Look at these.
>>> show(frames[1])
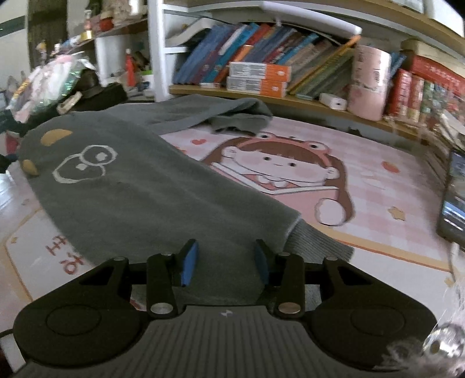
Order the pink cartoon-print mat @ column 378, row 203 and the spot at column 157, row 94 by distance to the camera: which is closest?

The pink cartoon-print mat @ column 378, row 203

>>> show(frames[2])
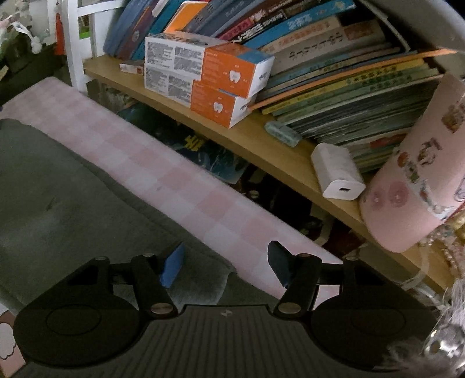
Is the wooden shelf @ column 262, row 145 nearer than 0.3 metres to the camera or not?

Yes

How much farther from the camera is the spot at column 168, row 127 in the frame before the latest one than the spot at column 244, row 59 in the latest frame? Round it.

0.20 metres

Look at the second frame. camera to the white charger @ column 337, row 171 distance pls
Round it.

Approximately 0.18 metres

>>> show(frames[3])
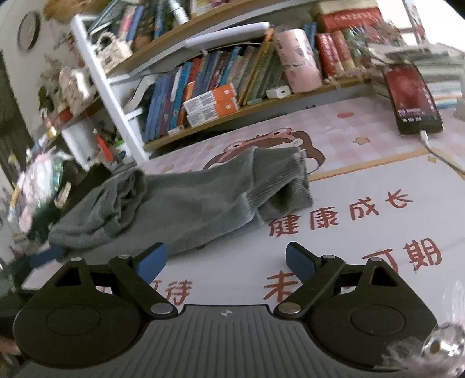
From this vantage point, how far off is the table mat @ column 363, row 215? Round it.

Approximately 0.15 metres

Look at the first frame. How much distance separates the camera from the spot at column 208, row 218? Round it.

Approximately 0.16 metres

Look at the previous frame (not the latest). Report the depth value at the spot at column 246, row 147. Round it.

Approximately 0.22 metres

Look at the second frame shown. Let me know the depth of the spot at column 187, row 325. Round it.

Approximately 0.05 metres

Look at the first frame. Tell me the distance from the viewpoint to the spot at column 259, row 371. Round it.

Approximately 0.03 metres

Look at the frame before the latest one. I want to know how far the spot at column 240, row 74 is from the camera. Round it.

Approximately 0.18 metres

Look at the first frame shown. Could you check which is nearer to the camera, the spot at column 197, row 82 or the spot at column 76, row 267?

The spot at column 76, row 267

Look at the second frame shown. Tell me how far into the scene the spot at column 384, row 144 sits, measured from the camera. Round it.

Approximately 0.18 metres

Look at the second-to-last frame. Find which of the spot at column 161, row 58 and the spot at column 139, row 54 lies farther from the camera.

The spot at column 139, row 54

